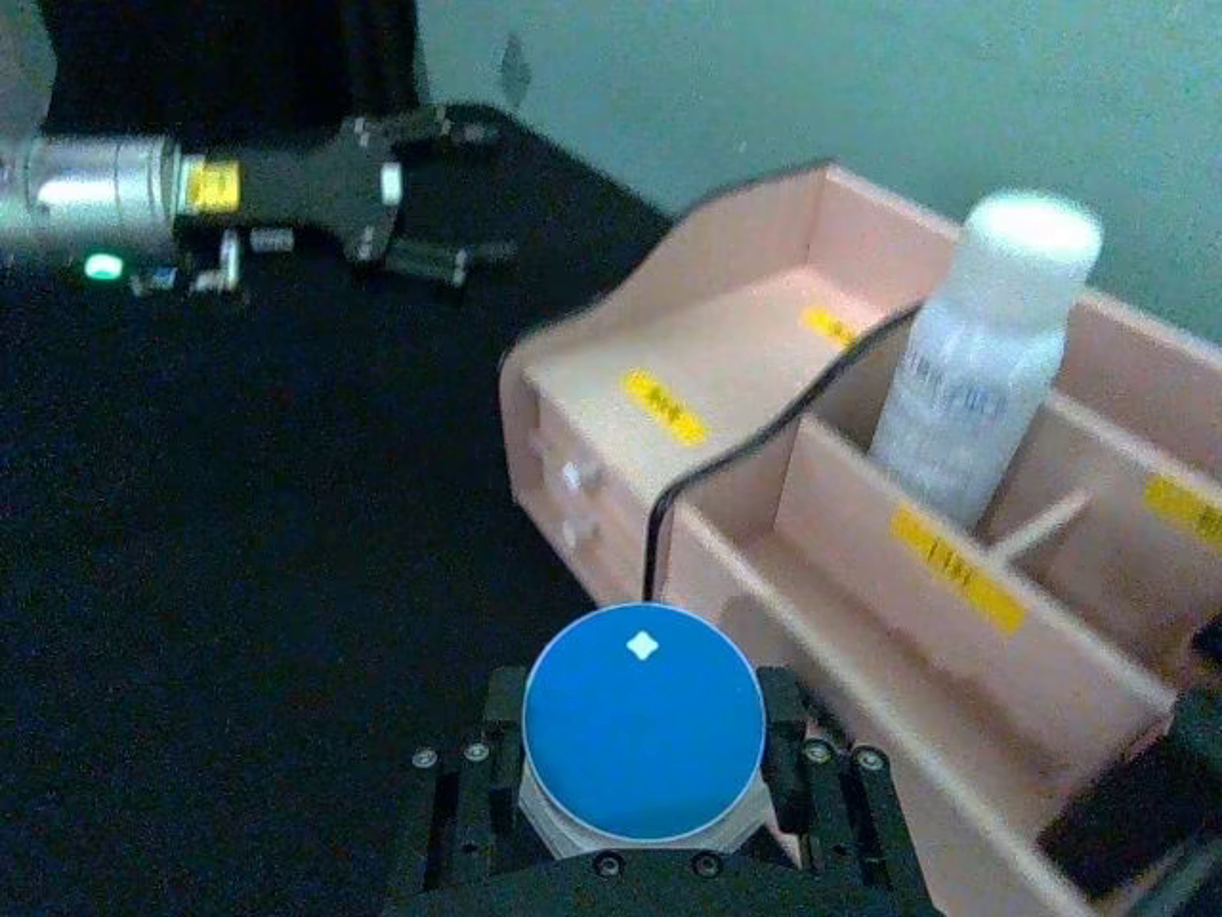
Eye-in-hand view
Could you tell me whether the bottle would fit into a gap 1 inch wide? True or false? False.
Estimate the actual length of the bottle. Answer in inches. Around 4 inches.
